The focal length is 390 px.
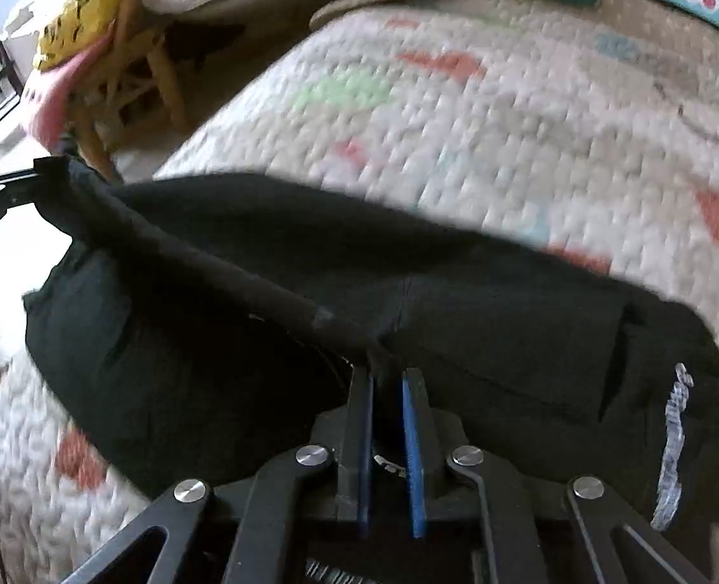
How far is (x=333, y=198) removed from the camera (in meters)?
0.208

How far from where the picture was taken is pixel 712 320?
7.40 inches

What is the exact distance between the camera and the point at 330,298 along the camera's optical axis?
0.616 ft

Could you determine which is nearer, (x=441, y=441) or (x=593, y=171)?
(x=441, y=441)

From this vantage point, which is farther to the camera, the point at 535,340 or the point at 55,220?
the point at 55,220

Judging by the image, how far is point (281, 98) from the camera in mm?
339

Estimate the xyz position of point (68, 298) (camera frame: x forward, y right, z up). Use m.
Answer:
(0.249, -0.232, -0.008)

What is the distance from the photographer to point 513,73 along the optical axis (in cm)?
32.8

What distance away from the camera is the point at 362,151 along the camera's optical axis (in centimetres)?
28.9

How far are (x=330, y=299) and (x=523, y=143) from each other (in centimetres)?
21.6

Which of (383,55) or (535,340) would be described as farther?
(383,55)

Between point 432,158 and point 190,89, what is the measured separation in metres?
1.087

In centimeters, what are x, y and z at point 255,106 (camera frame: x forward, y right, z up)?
(34.2, -10.3, 17.9)

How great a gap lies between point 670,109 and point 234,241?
44.1 centimetres

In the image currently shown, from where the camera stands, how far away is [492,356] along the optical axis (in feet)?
0.532

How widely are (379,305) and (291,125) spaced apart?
0.208 m

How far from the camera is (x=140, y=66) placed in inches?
29.34

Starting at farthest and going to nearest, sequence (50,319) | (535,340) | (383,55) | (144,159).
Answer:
1. (144,159)
2. (383,55)
3. (50,319)
4. (535,340)

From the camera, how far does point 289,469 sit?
0.234 ft

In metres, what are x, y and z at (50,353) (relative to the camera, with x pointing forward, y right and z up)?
(0.221, -0.229, -0.048)

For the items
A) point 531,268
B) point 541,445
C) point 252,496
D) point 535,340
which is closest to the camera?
point 252,496

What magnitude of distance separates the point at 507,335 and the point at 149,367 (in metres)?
0.196

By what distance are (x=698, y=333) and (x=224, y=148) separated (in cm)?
36.9
